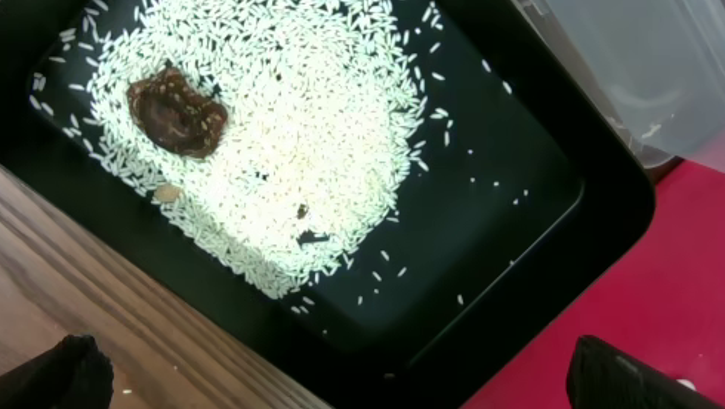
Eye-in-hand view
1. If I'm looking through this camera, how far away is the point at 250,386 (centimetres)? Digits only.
27.6
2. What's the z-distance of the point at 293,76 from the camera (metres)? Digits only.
0.224
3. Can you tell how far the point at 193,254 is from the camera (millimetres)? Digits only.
237
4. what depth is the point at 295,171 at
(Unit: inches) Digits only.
9.3
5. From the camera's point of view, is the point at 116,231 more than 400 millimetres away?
Nope
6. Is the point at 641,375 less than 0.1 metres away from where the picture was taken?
Yep
